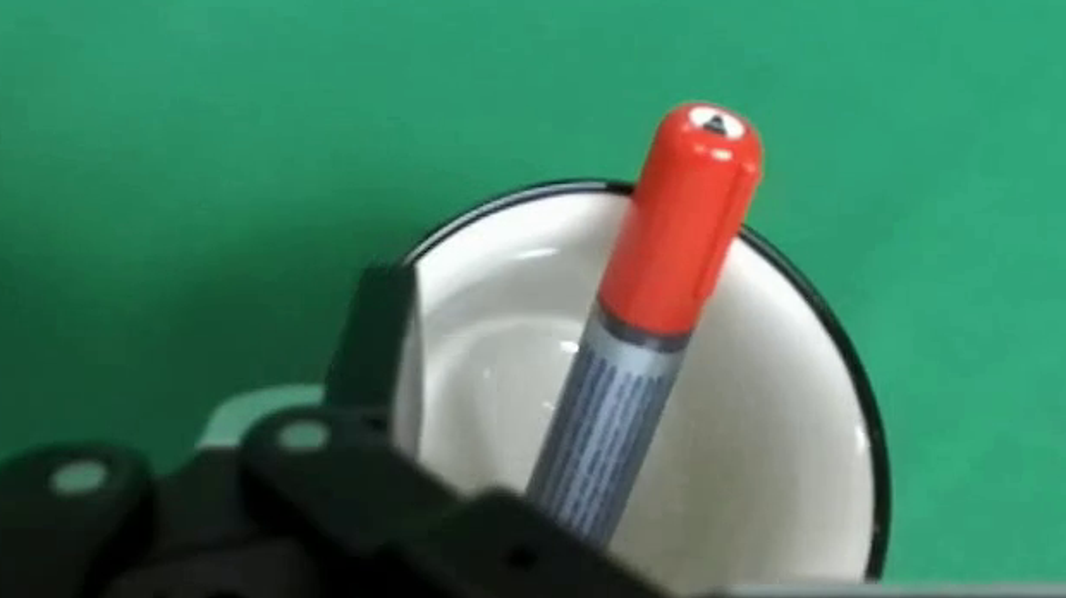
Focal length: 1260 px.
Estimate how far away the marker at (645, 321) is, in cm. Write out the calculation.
Real size ≈ 1.6 cm
Edges: (595, 301), (687, 338)
Size in pixels = √((687 - 595)² + (338 - 301)²) = 99 px
Depth = focal length × real size / size in pixels = 1260 × 1.6 / 99 = 20.4 cm
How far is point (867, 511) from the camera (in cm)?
20.5
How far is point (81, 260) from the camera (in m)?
0.277
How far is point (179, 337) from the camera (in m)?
0.276
